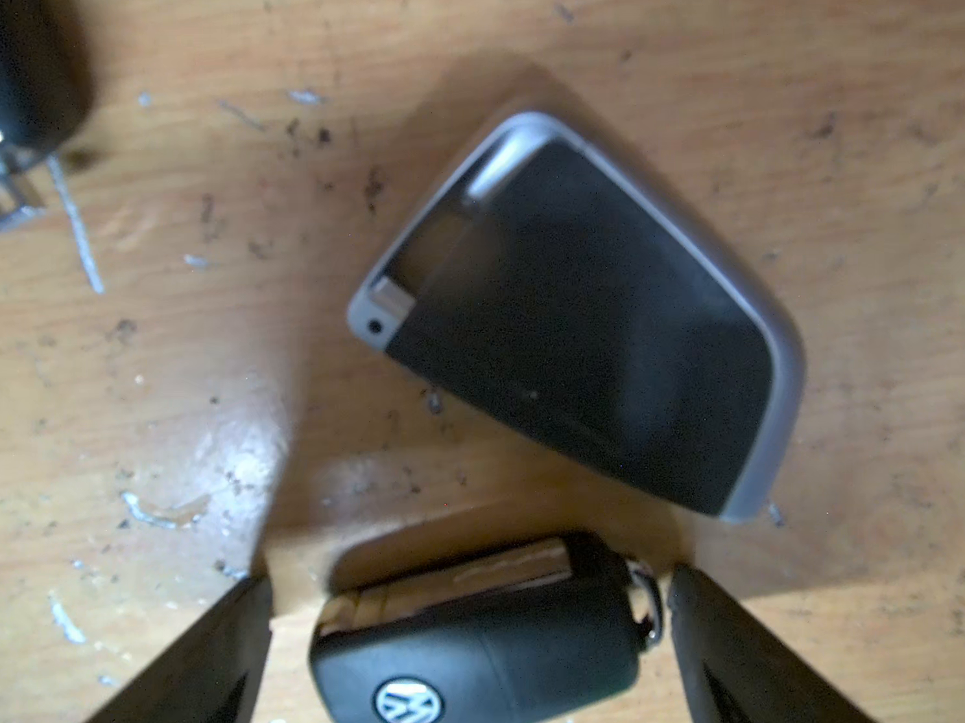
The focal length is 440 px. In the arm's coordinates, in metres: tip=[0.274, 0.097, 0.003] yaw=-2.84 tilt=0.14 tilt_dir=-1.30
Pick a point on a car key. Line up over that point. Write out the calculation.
Car key: at (476, 663)
Spot straight below the gripper: (463, 596)
Error right in the image ≈ 0.002 m
Error up in the image ≈ 0.000 m
Image right, in the arm's axes = (cos(yaw), sin(yaw)) = (cos(-2.84), sin(-2.84)) = (-0.955, -0.297)
Image up, in the arm's axes = (-sin(yaw), cos(yaw)) = (0.297, -0.955)
Move = error right · image right + error up · image up = 0.002 · (-0.955, -0.297) + 0.000 · (0.297, -0.955) = (-0.002, -0.001) m
Target = tip + move = (0.274, 0.097) + (-0.002, -0.001) = (0.272, 0.096) m
Distance to move = √((-0.002)² + (-0.001)²) = 0.002 m
Lined up to begin with (within 0.02 m)? 0.002 < 0.02, so yes
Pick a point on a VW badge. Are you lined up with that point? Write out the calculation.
VW badge: at (408, 702)
Spot straight below the gripper: (463, 596)
Error right in the image ≈ -0.011 m
Error up in the image ≈ -0.009 m
Image right, in the arm's axes = (cos(yaw), sin(yaw)) = (cos(-2.84), sin(-2.84)) = (-0.955, -0.297)
Image up, in the arm's axes = (-sin(yaw), cos(yaw)) = (0.297, -0.955)
Move = error right · image right + error up · image up = -0.011 · (-0.955, -0.297) + (-0.009) · (0.297, -0.955) = (0.008, 0.012) m
Target = tip + move = (0.274, 0.097) + (0.008, 0.012) = (0.282, 0.109) m
Distance to move = √(0.008² + 0.012²) = 0.014 m
Lined up (within 0.02 m)? 0.014 < 0.02, so yes
